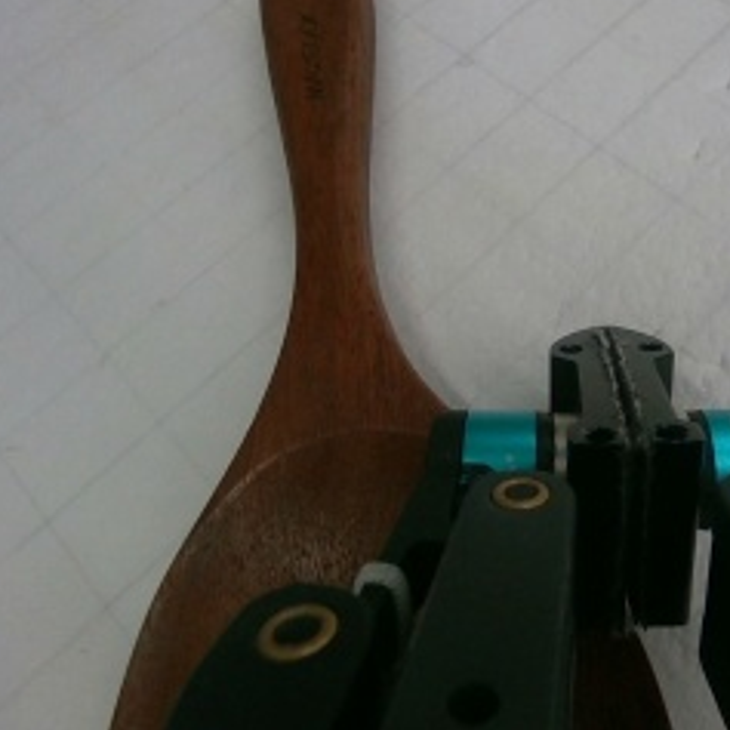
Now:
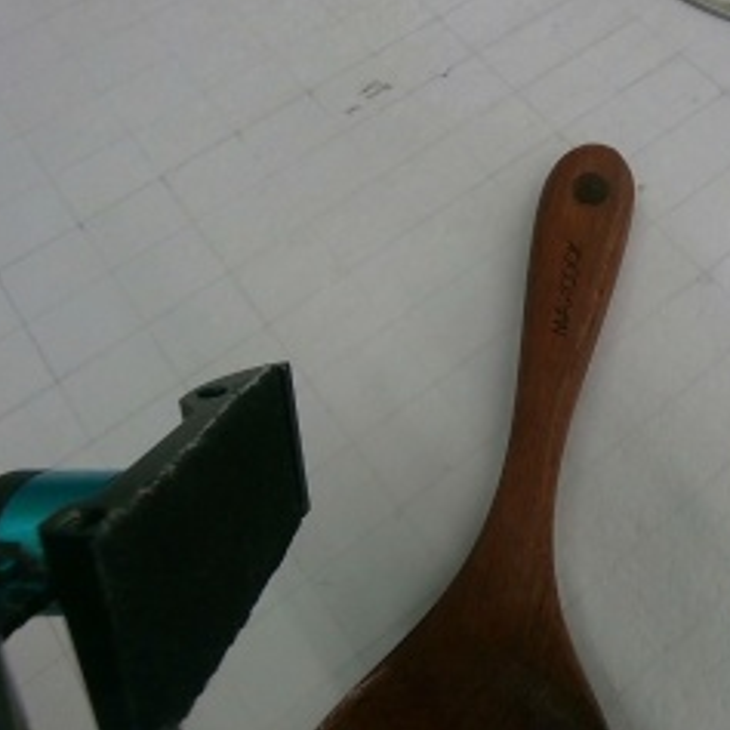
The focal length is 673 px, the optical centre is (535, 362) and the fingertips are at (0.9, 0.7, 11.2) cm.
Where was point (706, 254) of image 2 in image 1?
[466, 37]
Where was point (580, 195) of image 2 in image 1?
out of view
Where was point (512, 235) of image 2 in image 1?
[252, 48]
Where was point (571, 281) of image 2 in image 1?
[315, 48]
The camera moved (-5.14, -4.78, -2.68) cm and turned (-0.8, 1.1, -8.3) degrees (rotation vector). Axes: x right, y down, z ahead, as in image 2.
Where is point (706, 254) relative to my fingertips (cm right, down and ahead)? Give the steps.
Same point in image 1: (466, 37)
Lens distortion: small
Without the rotation = (466, 37) rotated by (0.8, -1.1, 8.3) degrees = (501, 17)
Parallax in y = 17 - 254 = -237 px
Pixels from centre = 17 - 362 = -345 px
Depth = (focal length × move down - pixels from centre × move ahead) / parallax = (673 × (-4.78) - (-345) × (-2.68)) / (-237) = (-3216.94 - 924.6) / (-237) = -4141.54 / (-237) = 17.5 cm
Right of the camera = (x - centre x) × depth / focal length = (706 - 535) × 17.5 / 673 = 4.4 cm
Down from the camera = (y - centre y) × depth / focal length = (254 - 362) × 17.5 / 673 = -2.8 cm
From the fingertips = (right, down, depth) - fingertips = (4.4, -2.8, 17.5) - (0.9, 0.7, 11.2) = (3.5, -3.5, 6.3) cm
Between the fingers? no
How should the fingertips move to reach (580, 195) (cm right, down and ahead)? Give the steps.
Same point in image 1: out of view, so can't triangulate
Estimated depth ≈ 16.5 cm
Right of the camera = (x - centre x) × depth / focal length = (580 - 535) × 16.5 / 673 = 1.1 cm
Down from the camera = (y - centre y) × depth / focal length = (195 - 362) × 16.5 / 673 = -4.1 cm
From the fingertips = (right, down, depth) - fingertips = (1.1, -4.1, 16.5) - (0.9, 0.7, 11.2) = (0.2, -4.8, 5.3) cm
Between the fingers? no
